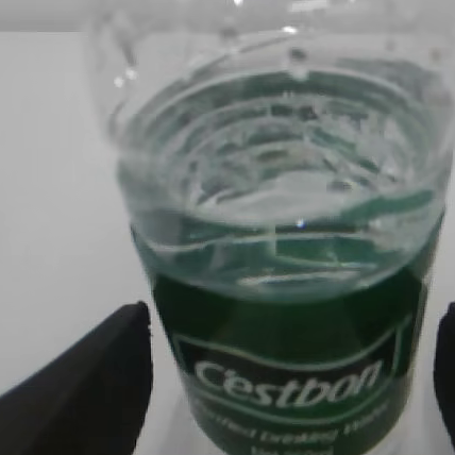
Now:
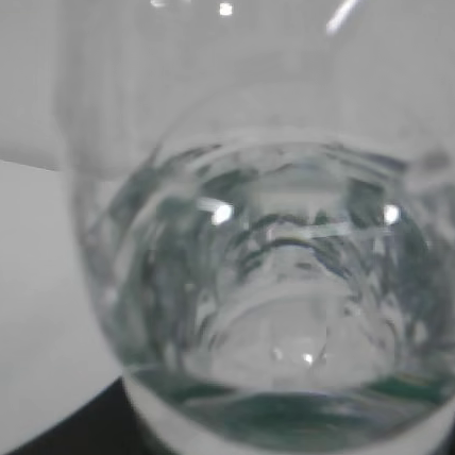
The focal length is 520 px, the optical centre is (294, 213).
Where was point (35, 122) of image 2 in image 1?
out of view
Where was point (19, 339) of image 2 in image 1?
out of view
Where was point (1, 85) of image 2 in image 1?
out of view
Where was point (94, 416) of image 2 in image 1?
on the gripper
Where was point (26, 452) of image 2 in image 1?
on the gripper
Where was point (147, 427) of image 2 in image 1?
on the gripper
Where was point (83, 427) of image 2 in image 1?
on the gripper
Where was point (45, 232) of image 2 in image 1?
out of view
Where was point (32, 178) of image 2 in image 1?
out of view
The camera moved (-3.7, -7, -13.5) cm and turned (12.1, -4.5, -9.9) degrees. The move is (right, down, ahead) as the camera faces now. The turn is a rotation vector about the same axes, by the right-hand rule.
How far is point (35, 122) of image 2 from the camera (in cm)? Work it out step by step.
Match in image 1: out of view, so can't triangulate
Estimated depth ≈ 58.9 cm
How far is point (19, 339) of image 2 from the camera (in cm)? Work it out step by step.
Match in image 1: out of view, so can't triangulate
Estimated depth ≈ 36.4 cm
